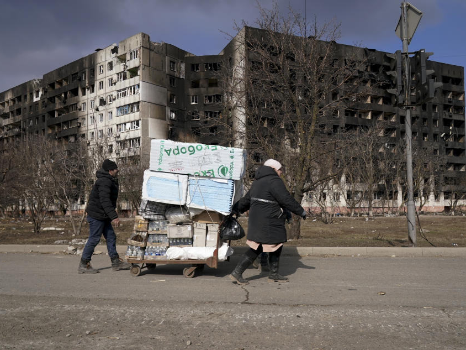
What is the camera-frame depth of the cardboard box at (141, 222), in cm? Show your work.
Edge pixels: (140, 215), (140, 231)
True span parallel to the image plane ≈ 29.6 cm
Span in pixels = 231 - 215 = 16 px
Focal length ≈ 390 px
Distance = focal length * true span / span in pixels = 390 * 29.6 / 16 = 721.5 cm
